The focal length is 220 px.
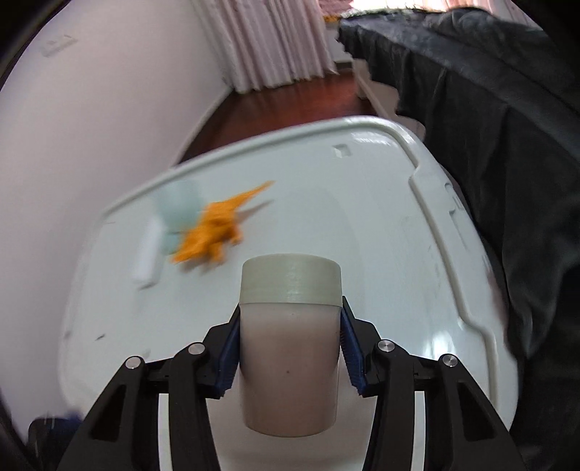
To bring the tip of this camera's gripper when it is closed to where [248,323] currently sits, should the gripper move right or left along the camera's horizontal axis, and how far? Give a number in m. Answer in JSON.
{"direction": "left", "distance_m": 0.018}

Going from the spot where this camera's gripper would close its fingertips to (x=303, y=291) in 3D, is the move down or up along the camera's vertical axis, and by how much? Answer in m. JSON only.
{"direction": "up", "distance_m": 0.021}

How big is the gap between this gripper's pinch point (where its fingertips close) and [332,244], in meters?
0.088

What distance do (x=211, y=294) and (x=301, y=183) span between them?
0.508 ft

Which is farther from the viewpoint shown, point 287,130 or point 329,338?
point 287,130

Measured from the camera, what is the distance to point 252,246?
0.221m

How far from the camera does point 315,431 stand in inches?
2.66

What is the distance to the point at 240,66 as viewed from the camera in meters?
1.280

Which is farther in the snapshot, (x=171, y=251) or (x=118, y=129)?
(x=118, y=129)

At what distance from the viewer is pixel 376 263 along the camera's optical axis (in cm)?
17.8

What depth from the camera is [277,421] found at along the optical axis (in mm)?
67

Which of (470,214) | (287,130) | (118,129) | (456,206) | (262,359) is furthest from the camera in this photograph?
(118,129)

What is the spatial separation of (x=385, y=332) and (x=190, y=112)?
1.429m

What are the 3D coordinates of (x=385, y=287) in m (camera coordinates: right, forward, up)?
(0.074, 0.166, -0.029)

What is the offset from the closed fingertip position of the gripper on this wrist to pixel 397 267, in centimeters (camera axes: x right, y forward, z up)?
(8.6, 4.2, 2.3)

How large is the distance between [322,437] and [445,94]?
38.2 centimetres

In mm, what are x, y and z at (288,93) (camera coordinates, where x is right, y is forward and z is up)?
(-33, 1320, 1138)

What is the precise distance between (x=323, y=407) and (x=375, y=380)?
0.027m

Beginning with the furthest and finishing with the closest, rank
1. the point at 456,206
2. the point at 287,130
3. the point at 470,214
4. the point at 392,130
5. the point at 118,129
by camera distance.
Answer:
the point at 118,129
the point at 287,130
the point at 392,130
the point at 470,214
the point at 456,206

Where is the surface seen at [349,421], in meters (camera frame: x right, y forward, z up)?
(0.041, 0.121, -0.121)

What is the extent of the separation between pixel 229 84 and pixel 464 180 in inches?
76.80

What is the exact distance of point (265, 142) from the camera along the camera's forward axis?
30.1 centimetres

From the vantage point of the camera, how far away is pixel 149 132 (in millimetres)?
764

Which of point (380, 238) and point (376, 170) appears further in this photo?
point (376, 170)

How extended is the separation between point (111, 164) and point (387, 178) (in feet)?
2.965

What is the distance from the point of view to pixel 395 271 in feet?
0.558

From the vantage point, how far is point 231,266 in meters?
0.216
